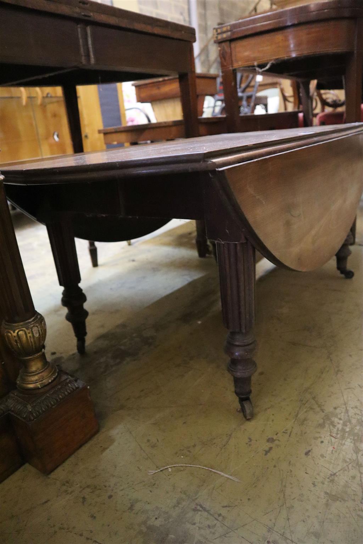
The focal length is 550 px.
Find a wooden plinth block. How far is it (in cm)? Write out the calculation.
Pixel: (52, 421)
Endpoints: (23, 457), (84, 383)
Size in pixels = √((84 − 23)² + (457 − 383)²) = 96 px
Actual size ≈ 22.8 cm
Distance = focal length × actual size ÷ size in pixels = 550 × 22.8 ÷ 96 = 130.6 cm
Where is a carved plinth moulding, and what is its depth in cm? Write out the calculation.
Pixel: (40, 400)
Endpoints: (9, 412), (80, 382)
Size in pixels = √((80 − 9)² + (412 − 382)²) = 77 px
Actual size ≈ 18.4 cm
Distance = focal length × actual size ÷ size in pixels = 550 × 18.4 ÷ 77 = 131.4 cm
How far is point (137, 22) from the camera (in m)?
1.716
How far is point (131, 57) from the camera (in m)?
1.734
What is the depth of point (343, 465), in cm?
123.2
